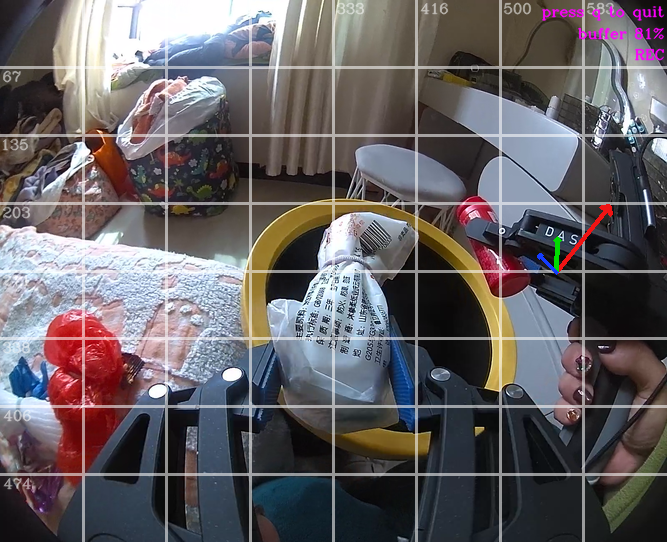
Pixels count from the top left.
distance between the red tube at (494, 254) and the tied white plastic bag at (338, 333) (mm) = 130
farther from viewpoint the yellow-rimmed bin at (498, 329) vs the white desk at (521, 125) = white desk
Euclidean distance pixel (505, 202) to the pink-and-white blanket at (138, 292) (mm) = 691
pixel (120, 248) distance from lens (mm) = 238
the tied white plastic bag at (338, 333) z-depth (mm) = 100
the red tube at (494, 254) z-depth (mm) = 156
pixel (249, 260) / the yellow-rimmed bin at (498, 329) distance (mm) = 247
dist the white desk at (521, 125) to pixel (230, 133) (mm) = 1132
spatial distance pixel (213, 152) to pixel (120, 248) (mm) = 811
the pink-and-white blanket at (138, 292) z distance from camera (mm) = 196
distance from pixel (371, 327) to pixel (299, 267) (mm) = 157
